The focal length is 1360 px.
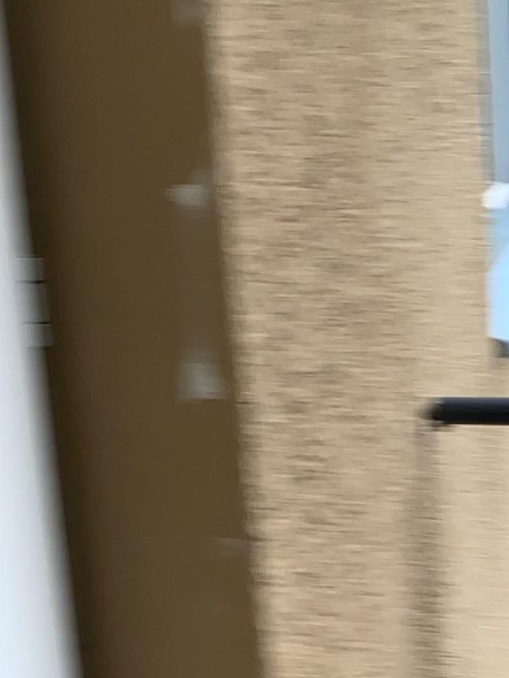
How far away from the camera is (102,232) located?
941 millimetres

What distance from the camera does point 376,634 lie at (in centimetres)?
143

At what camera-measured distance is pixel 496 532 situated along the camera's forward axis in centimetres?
210

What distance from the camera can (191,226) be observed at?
940 millimetres

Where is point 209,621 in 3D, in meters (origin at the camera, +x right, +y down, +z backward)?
(-0.03, 0.21, -1.00)

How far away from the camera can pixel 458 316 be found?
2.08 m

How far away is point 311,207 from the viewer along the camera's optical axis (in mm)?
1065

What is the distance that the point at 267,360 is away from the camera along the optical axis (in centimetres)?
101

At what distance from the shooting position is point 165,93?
3.02 ft

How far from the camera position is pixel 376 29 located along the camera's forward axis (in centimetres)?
147
